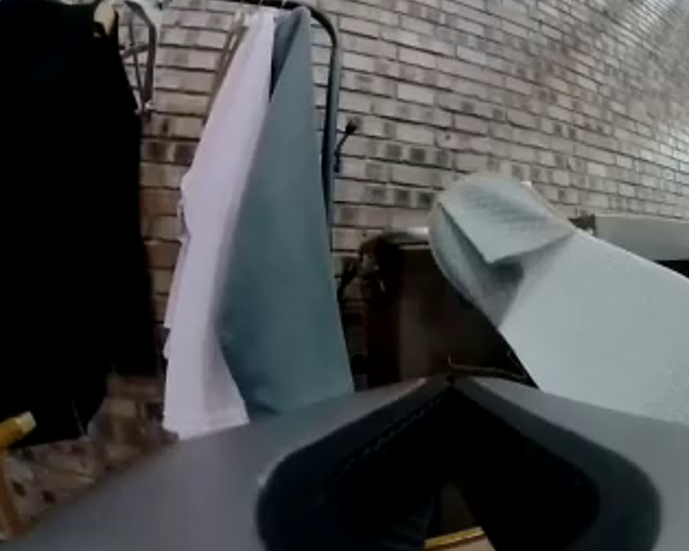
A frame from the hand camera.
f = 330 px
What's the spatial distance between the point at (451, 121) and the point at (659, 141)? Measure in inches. about 44.3 inches
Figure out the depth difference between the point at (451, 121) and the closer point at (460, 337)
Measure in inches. about 15.8 inches
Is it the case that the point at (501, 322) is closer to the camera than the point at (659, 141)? yes
